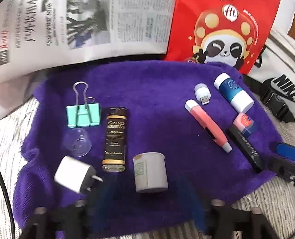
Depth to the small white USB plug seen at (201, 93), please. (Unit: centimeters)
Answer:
20.0 cm
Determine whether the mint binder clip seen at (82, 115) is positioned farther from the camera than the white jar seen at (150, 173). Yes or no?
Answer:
Yes
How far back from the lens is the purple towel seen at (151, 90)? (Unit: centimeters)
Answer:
21.3 cm
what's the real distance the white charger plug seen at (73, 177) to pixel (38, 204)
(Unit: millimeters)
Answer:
46 mm
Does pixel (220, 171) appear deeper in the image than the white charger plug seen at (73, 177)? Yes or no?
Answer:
Yes
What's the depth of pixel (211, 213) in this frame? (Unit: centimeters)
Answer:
6.0 cm
